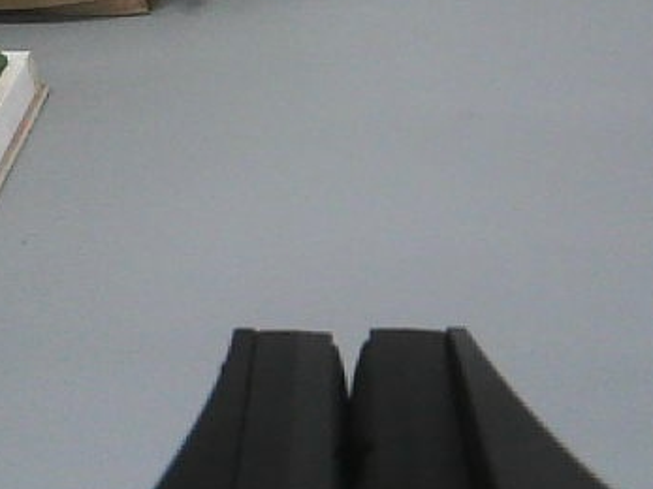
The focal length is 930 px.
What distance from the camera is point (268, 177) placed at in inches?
63.37

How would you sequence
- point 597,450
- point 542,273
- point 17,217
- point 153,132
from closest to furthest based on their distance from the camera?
point 597,450 < point 542,273 < point 17,217 < point 153,132

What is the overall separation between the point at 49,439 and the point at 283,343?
1172mm

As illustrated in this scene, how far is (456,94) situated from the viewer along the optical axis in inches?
70.07

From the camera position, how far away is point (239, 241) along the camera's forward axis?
1.490 metres

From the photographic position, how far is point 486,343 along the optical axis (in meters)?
1.228

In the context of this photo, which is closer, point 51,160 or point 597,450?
point 597,450

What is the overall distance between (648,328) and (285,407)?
1293 millimetres

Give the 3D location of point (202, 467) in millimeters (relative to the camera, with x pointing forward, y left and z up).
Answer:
(105, 13, -24)

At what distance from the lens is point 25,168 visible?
1.655 metres

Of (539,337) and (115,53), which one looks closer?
(539,337)

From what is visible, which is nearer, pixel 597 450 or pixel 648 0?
pixel 597 450

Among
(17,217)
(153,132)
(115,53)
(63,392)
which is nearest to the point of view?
(63,392)

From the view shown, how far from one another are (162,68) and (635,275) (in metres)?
1.024

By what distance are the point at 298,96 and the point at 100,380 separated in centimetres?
73.1

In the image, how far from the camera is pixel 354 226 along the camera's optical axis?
59.27 inches

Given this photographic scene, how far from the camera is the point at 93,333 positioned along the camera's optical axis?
1.359 m

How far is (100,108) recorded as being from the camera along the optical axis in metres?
1.795

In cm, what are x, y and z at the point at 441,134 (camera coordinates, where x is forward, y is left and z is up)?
(168.3, -21.0, 20.1)

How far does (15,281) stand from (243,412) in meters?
1.409

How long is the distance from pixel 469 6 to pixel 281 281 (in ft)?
3.082

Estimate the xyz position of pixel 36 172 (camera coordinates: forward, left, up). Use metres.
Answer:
(1.644, 0.507, 0.128)

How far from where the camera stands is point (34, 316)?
138.9cm
